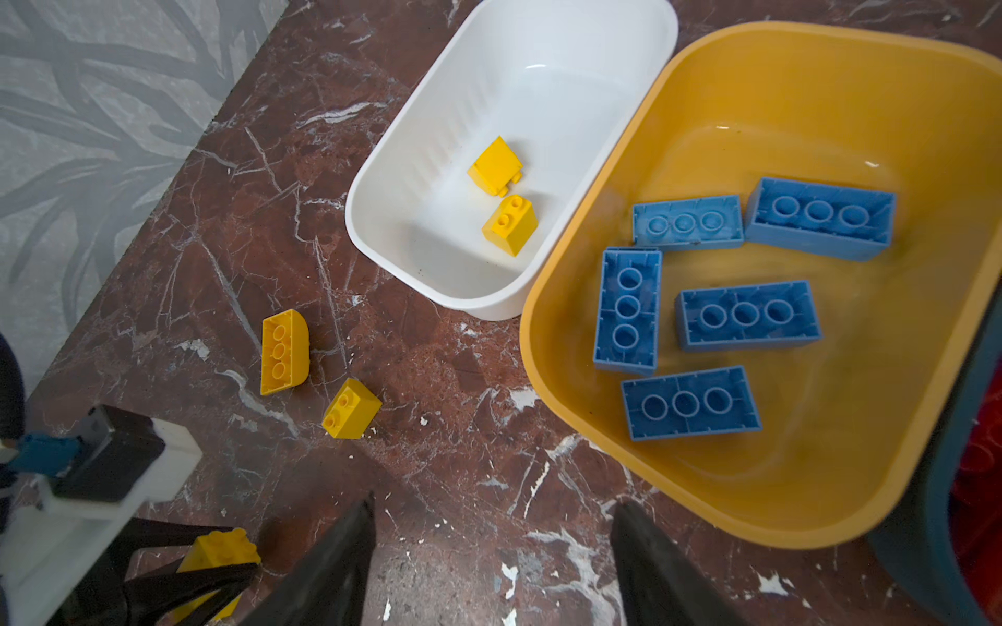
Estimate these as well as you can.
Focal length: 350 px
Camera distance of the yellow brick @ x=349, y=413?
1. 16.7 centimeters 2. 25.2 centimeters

2.

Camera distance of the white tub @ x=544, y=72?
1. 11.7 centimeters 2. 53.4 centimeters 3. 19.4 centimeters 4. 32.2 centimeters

4.

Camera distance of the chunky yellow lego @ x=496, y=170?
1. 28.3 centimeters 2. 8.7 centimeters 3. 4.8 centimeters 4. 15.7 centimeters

1.

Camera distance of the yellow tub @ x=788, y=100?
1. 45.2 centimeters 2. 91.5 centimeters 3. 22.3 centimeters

3.

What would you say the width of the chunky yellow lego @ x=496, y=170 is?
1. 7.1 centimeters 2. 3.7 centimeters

2.

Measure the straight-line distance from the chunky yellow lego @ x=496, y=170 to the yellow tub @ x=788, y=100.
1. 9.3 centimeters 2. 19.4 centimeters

2.

